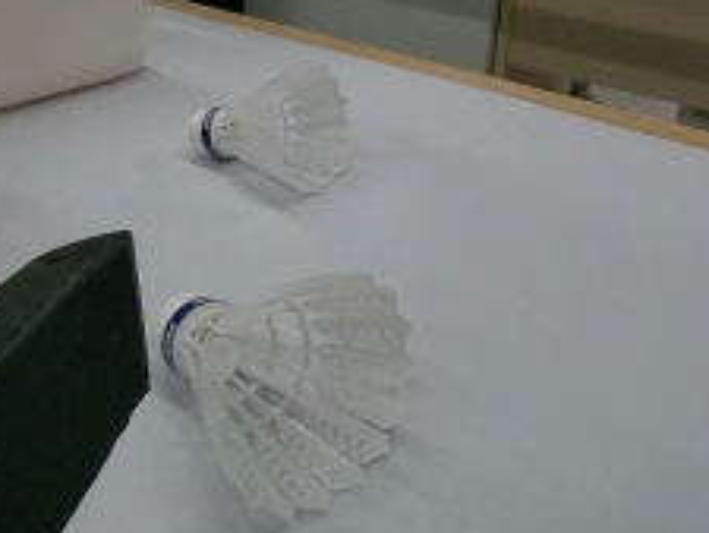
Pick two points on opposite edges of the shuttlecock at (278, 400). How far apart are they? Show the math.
Real size: about 6.2 cm
Endpoints: (203, 411), (403, 383)
Apparent size = sqrt((403 - 203)^2 + (411 - 383)^2) = 202 px
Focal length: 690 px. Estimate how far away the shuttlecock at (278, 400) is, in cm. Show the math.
Depth = focal length * real size / apparent size = 690 * 6.2 / 202 = 21.2 cm
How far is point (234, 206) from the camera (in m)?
0.315
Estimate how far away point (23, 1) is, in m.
0.373
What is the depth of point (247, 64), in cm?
50.0
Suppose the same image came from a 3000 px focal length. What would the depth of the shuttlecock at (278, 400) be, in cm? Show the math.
Depth = focal length * real size / apparent size = 3000 * 6.2 / 202 = 92.1 cm
